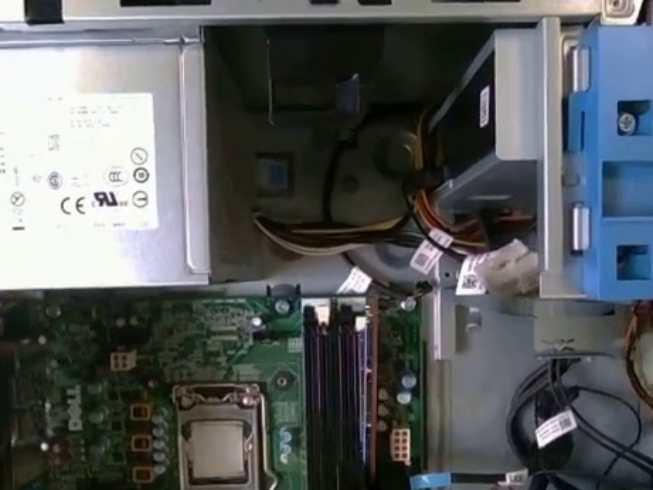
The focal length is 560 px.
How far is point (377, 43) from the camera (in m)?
0.17
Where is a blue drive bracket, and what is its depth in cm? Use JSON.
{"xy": [645, 156], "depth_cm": 16.6}
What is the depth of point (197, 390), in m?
0.32
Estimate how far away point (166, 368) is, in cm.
32.5
